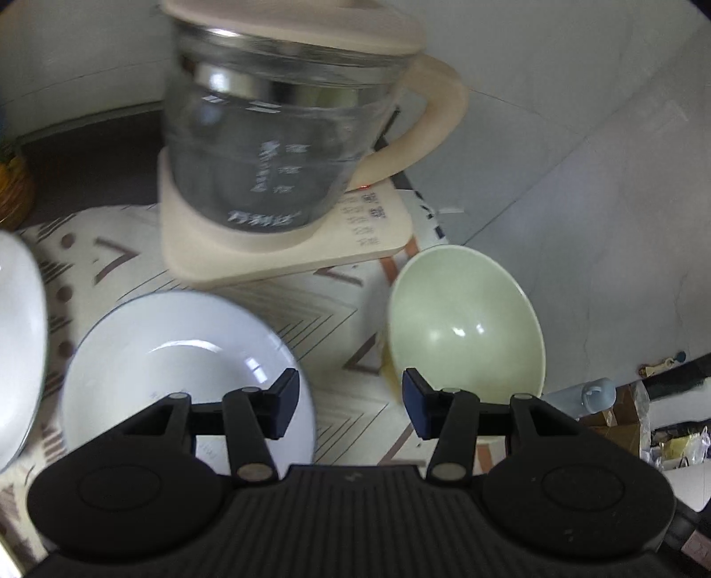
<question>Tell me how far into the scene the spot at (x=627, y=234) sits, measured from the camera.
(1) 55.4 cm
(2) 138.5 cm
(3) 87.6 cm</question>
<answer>1</answer>
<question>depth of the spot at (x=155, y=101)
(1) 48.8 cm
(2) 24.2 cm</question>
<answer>2</answer>
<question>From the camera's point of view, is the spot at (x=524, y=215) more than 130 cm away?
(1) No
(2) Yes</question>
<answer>1</answer>
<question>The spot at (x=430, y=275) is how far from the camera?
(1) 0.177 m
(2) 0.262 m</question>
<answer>2</answer>
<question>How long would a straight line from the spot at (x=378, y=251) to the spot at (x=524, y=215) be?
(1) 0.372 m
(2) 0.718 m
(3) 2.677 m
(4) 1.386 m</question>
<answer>2</answer>
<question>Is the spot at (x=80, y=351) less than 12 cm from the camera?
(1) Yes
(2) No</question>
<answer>2</answer>
